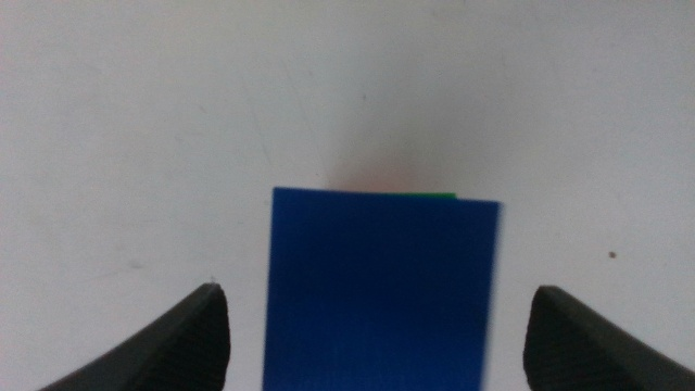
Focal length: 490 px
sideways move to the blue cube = right: 0.3 centimeters
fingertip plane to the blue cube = 3.6 centimeters
